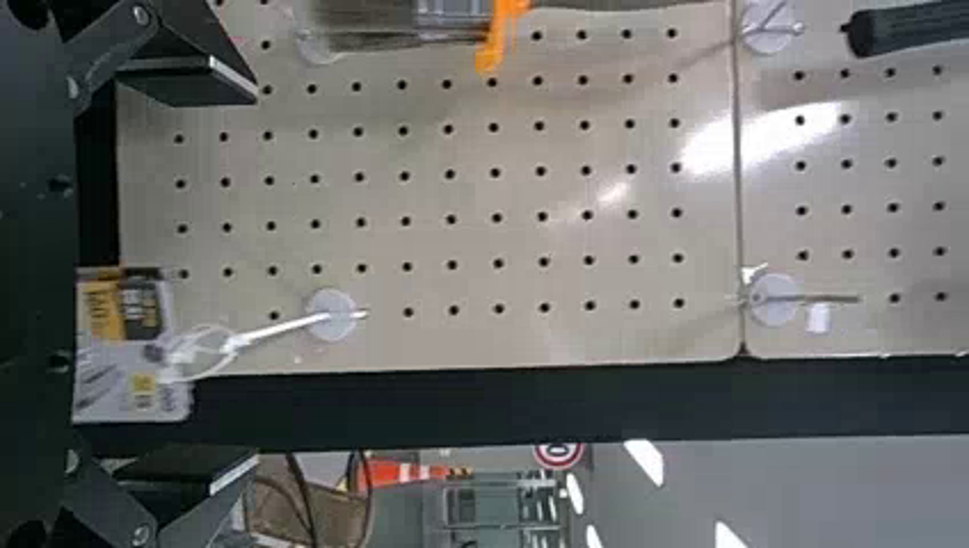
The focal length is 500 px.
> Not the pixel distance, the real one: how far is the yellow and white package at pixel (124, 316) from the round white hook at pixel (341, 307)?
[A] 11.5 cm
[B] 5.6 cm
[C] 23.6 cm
[A] 11.5 cm
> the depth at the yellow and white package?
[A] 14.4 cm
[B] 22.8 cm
[B] 22.8 cm
